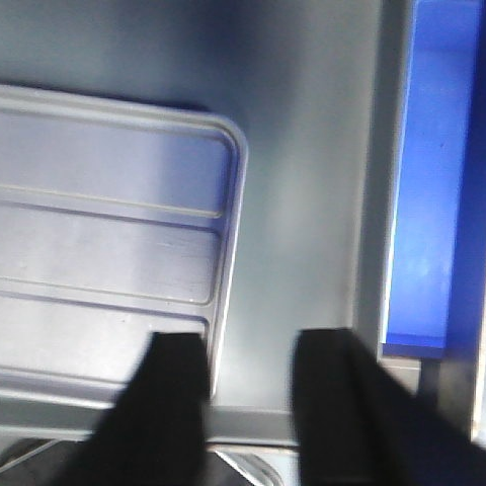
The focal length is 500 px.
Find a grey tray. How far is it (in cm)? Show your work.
Location: (80, 217)
Edges: (49, 392), (86, 98)
Apparent size = √((86 − 49)² + (392 − 98)²) = 296 px
True size ≈ 13.4 cm
Depth = focal length × true size / apparent size = 500 × 13.4 / 296 = 22.6 cm
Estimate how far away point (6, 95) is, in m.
0.232
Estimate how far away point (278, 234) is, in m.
0.231
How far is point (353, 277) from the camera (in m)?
0.237
